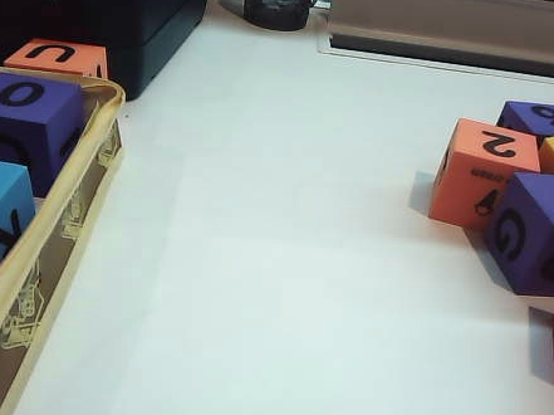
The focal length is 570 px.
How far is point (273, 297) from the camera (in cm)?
30.0
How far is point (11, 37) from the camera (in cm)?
41.3
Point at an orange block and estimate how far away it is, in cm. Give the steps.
Pixel: (484, 155)
Opposite edges: (473, 228), (498, 129)
Size in pixels = sqrt((498 - 473)^2 + (228 - 129)^2) = 102 px
Physical size ≈ 6.6 cm
Depth = focal length * physical size / size in pixels = 570 * 6.6 / 102 = 36.9 cm
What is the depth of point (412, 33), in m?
0.668
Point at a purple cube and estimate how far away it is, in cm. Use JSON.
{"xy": [550, 221], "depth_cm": 29.8}
